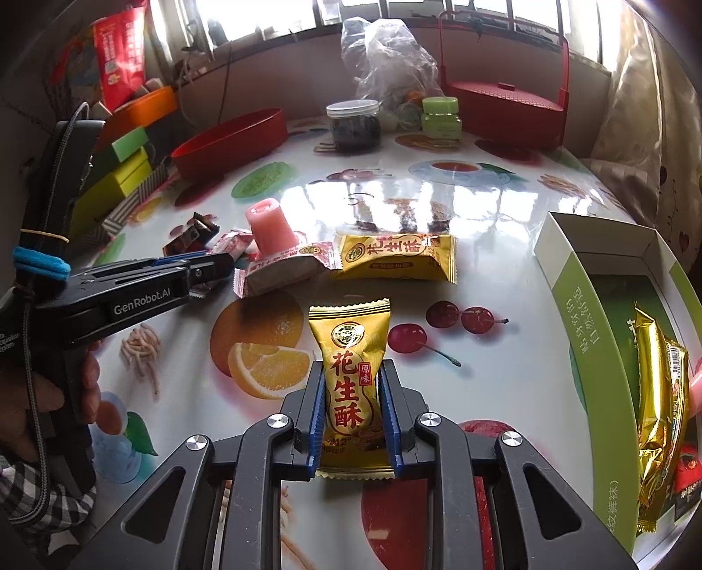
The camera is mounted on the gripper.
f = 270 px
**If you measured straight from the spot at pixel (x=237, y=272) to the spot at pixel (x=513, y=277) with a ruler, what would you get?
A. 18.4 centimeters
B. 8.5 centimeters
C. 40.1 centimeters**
A

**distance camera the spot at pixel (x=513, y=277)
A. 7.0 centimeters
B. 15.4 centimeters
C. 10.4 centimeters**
B

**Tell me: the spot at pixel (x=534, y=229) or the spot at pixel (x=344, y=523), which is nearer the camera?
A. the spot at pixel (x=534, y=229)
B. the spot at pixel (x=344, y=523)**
B

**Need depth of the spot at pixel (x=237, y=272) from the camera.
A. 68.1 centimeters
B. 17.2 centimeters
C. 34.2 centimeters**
B

